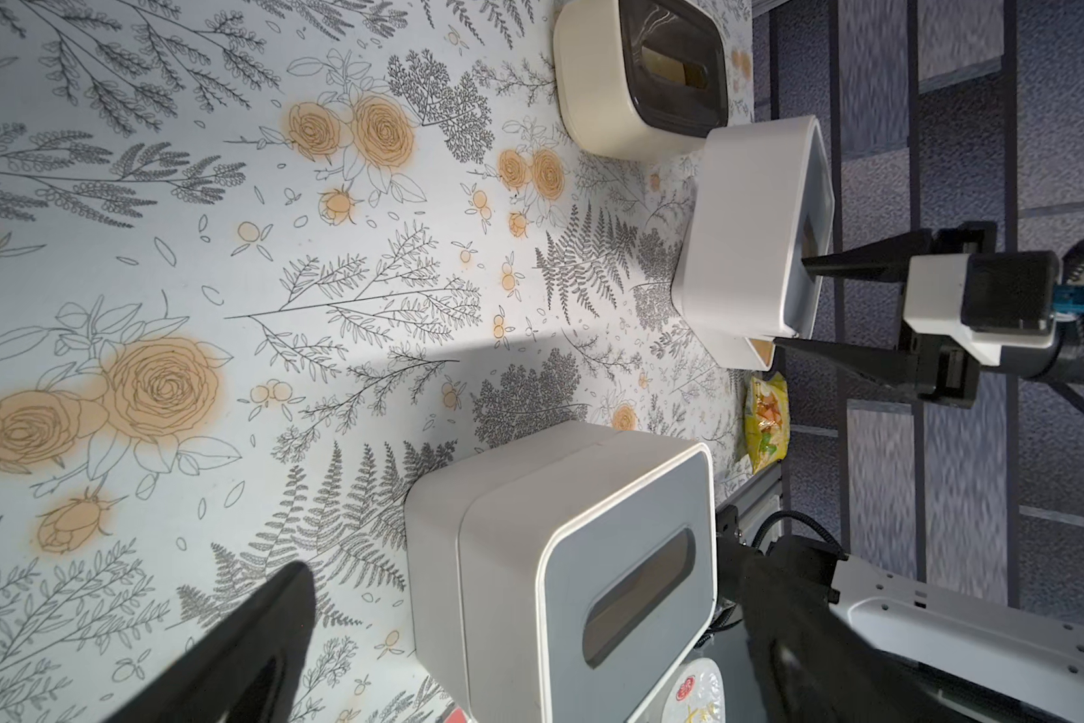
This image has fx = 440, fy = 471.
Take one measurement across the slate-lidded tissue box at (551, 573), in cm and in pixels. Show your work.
Physical size ≈ 20.5 cm
Opposite edges: (410, 577), (715, 569)
Size in the image = √((715 - 410)² + (577 - 569)²) = 305 px
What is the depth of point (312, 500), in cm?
24.1
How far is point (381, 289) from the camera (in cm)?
26.8
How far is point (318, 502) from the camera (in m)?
0.24
